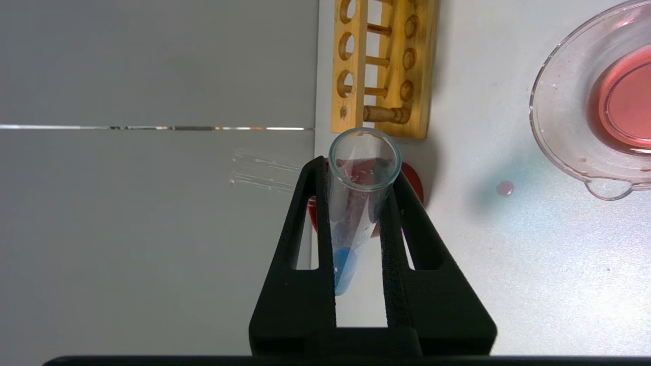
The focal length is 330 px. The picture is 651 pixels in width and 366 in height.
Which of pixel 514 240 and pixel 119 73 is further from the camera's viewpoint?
pixel 119 73

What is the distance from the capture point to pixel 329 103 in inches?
18.06

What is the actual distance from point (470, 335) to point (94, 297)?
1.524 feet

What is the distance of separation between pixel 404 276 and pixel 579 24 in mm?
224

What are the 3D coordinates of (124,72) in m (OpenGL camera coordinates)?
(-0.221, 0.121, -0.363)

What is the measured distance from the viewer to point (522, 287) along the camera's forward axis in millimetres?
246

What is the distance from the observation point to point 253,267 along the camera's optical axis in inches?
19.58

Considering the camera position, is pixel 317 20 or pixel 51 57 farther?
pixel 317 20

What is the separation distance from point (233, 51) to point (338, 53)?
19.8cm

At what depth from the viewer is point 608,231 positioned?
0.649 feet

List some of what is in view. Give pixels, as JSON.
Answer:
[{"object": "thin glass blue-liquid test tube", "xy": [356, 204]}]

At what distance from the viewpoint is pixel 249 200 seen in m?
0.471

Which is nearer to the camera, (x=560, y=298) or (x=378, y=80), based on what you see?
(x=560, y=298)

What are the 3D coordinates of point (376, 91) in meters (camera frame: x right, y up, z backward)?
(0.055, 0.090, -0.331)

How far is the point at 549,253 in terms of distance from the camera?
22.7 cm

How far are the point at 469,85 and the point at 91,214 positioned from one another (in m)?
0.420

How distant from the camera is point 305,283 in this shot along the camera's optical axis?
0.258 ft

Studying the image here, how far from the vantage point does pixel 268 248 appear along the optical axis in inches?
19.83
